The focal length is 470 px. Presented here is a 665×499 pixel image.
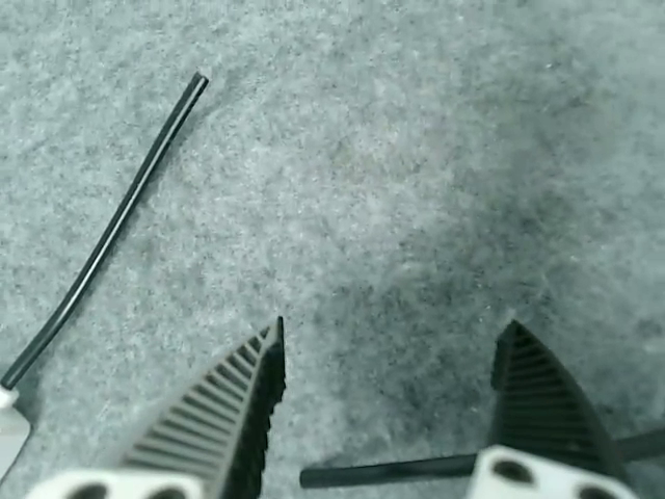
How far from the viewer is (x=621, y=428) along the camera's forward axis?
13.0cm

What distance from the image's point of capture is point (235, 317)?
16.0cm

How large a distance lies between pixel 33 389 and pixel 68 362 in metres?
0.015

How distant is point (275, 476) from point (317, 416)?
2.3 cm

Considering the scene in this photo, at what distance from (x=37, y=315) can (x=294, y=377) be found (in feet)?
0.324

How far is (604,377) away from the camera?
0.133 m

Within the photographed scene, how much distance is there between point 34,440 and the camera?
0.164 m

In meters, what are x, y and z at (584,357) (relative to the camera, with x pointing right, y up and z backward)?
(0.073, -0.030, -0.135)

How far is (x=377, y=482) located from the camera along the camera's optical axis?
13.7cm

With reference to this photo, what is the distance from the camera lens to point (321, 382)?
0.150m

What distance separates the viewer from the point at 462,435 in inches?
5.40

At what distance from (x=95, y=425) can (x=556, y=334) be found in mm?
155

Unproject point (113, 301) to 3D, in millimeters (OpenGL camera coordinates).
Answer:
(-78, -18, -170)

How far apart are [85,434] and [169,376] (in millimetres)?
38

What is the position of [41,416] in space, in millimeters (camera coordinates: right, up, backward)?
(-103, -58, -166)

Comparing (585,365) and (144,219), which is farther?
(144,219)

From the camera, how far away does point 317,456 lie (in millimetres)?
146

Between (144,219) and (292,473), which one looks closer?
(292,473)

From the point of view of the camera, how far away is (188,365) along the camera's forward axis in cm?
16.0
